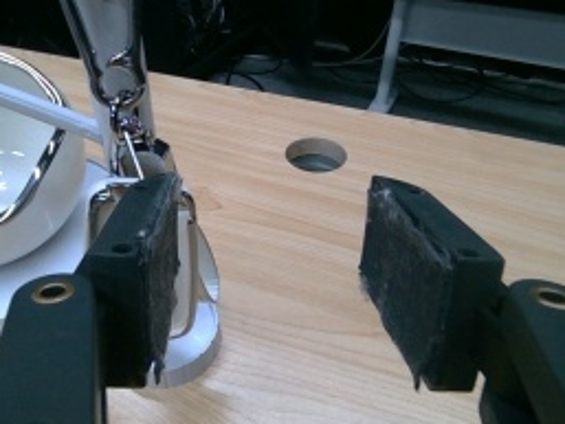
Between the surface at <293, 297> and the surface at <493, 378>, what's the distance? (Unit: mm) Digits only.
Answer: 214
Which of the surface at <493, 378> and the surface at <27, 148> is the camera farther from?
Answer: surface at <27, 148>
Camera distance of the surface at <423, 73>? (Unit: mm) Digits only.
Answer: 1958
